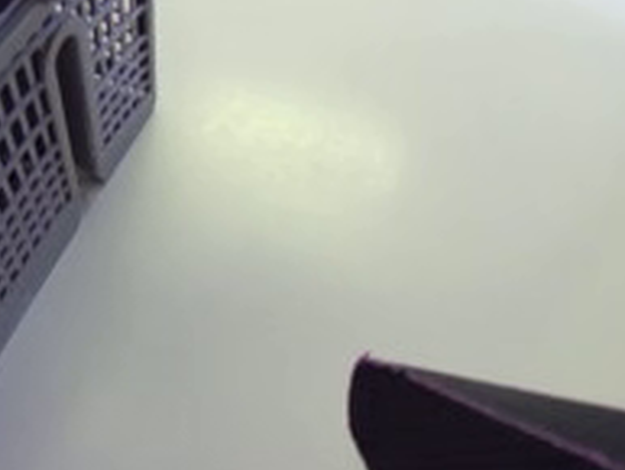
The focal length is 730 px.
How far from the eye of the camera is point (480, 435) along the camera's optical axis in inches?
3.03

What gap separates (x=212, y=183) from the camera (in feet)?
0.920

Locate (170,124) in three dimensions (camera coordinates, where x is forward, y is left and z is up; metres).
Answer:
(0.289, 0.057, 0.044)

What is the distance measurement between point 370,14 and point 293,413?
0.620 feet

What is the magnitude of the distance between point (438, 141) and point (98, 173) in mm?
141

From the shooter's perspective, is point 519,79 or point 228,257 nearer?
point 228,257

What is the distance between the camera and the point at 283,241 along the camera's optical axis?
0.275 meters

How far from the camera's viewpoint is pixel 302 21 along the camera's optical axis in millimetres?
326

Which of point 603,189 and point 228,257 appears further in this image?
point 603,189

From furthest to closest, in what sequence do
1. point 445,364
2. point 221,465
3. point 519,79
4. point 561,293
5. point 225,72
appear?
1. point 519,79
2. point 225,72
3. point 561,293
4. point 445,364
5. point 221,465

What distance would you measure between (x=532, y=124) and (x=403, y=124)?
63mm

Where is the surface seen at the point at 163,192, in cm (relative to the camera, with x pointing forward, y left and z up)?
(27.5, 5.6, 1.6)

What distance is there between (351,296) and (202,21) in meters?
0.142

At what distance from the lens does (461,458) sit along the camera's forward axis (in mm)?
81

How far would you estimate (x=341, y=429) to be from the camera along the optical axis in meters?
0.246

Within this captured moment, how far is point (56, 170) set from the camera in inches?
8.62

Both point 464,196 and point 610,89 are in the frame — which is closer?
point 464,196

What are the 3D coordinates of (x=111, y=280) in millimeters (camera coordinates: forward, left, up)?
(256, 71, -17)

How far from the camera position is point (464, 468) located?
80 millimetres

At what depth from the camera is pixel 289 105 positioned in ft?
0.996

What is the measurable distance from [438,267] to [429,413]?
19.5 cm

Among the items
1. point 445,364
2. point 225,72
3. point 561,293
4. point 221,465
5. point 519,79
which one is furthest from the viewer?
point 519,79

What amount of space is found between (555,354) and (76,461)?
179mm
